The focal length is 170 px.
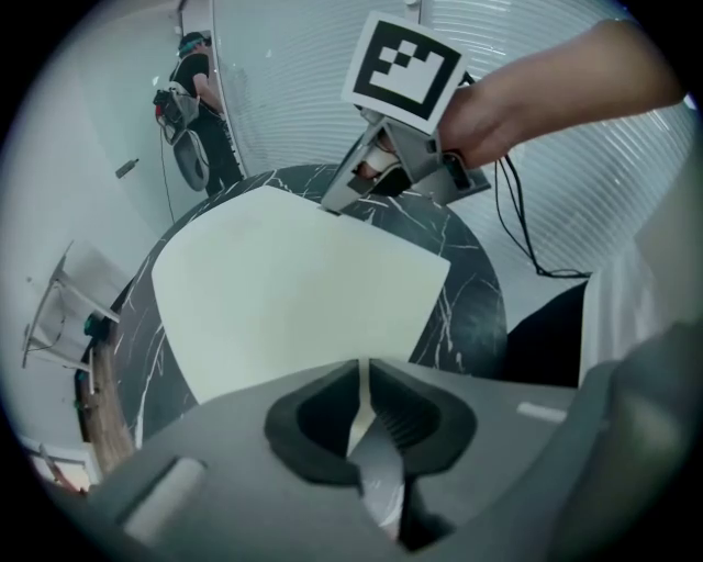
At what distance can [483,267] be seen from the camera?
23.9cm

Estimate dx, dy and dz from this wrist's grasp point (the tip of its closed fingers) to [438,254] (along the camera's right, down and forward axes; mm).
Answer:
(123, -94, 143)

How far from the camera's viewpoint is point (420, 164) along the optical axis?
10.5cm

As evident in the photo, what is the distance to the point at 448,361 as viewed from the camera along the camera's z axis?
16.0 cm

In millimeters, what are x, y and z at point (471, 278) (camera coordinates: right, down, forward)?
(174, -1, 226)

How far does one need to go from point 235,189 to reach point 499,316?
2.271 feet

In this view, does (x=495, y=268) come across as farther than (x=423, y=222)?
Yes

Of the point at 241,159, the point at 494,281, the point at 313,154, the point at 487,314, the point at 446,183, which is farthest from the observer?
the point at 241,159

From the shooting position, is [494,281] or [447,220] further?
[447,220]

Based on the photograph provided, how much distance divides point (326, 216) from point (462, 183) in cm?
15.7

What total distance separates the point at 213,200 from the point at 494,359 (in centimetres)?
71.8

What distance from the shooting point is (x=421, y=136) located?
89mm

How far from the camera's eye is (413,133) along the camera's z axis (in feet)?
0.290

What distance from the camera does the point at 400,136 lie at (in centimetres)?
9.2

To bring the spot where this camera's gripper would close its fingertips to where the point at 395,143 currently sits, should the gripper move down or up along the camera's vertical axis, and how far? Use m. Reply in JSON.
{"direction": "up", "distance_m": 0.150}

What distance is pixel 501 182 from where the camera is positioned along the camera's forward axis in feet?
1.062

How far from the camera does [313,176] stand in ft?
1.381

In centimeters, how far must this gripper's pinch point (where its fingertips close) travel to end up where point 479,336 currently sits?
15.9

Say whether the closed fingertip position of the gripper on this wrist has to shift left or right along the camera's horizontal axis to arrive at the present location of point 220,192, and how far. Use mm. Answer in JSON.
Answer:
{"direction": "left", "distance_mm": 444}

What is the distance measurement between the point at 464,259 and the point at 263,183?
1.768 ft

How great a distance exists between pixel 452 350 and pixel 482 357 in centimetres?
4.3

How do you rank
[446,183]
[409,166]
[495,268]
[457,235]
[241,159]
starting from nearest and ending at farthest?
[409,166]
[446,183]
[457,235]
[495,268]
[241,159]

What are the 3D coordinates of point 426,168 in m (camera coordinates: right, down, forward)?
(0.052, -0.084, 0.107)

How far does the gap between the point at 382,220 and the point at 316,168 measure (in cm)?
33.2

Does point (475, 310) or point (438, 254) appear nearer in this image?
point (475, 310)

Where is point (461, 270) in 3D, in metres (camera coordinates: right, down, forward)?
(0.161, -0.013, 0.234)

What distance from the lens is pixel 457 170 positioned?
5.11 inches
